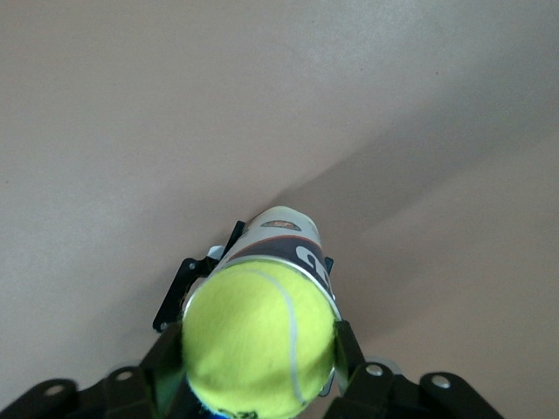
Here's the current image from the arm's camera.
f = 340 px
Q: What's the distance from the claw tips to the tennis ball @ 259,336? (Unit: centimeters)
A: About 3.6 centimeters.
